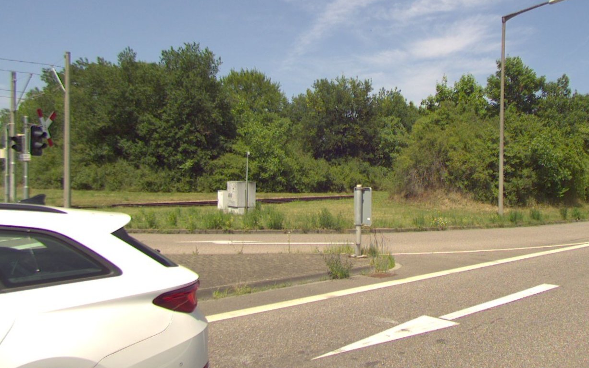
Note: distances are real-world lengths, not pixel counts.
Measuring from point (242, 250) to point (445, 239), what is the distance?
6.30m

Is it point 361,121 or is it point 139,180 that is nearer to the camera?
point 139,180

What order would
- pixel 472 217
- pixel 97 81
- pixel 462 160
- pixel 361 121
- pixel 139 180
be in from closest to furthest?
pixel 472 217, pixel 462 160, pixel 139 180, pixel 97 81, pixel 361 121

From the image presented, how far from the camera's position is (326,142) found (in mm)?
56122

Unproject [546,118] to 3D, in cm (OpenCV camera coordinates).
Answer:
(1683, -421, 3096)

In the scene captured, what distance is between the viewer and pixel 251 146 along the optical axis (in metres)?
45.1

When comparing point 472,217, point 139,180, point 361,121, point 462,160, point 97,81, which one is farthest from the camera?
point 361,121

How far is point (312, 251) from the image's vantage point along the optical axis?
10.5 m

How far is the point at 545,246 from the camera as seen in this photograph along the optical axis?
1190 centimetres

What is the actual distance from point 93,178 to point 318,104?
26.2 meters

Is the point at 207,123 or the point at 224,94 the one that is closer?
the point at 207,123

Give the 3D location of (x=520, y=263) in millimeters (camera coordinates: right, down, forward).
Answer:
(4540, 1530, 9341)

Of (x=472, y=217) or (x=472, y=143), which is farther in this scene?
(x=472, y=143)

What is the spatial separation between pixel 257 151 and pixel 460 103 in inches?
754

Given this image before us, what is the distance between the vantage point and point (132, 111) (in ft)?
145

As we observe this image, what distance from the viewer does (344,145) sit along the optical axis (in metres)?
56.4

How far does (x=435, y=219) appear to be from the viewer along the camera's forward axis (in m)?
17.5

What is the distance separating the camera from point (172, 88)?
43554 mm

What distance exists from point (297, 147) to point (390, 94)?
14.9 metres

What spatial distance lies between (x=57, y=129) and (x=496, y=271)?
164 ft

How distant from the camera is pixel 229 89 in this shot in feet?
190

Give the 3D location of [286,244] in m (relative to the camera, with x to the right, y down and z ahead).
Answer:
(-0.21, 1.53, 12.45)

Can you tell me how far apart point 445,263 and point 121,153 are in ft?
133
